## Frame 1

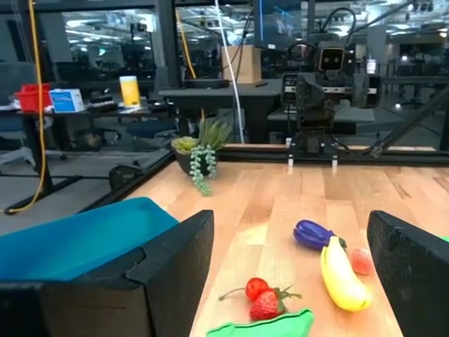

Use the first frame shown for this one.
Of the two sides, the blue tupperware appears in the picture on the left.
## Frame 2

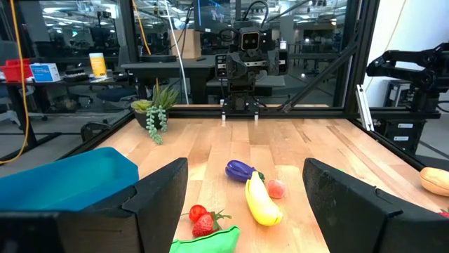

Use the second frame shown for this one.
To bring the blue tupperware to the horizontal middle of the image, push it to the right.
